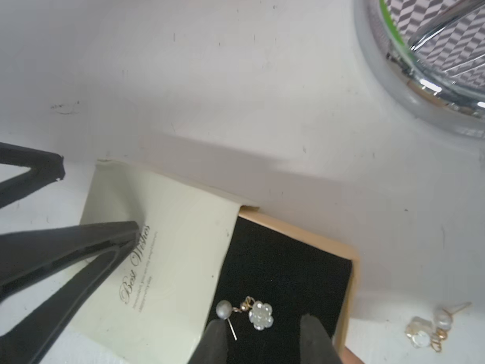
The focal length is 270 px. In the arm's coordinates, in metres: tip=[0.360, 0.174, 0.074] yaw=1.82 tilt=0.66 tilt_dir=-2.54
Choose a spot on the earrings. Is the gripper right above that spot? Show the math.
Earrings: pixel (259, 315)
Going straight down, the gripper lands at: (261, 304)
Error right in the picture ≈ 0.000 m
Error up in the picture ≈ -0.005 m
Picture right, in the arm's axes = (cos(yaw), sin(yaw)) = (cos(1.82), sin(1.82)) = (-0.247, 0.969)
Picture up, in the arm's axes = (-sin(yaw), cos(yaw)) = (-0.969, -0.247)
Move = error right × picture right + error up × picture up = 0.000 × (-0.247, 0.969) + (-0.005) × (-0.969, -0.247) = (0.005, 0.001) m
New position = tip + move = (0.360, 0.174) + (0.005, 0.001) = (0.365, 0.175) m
Length of the move = √(0.005² + 0.001²) = 0.005 m
Lined up (within 0.02 m)? 0.005 < 0.02, so yes
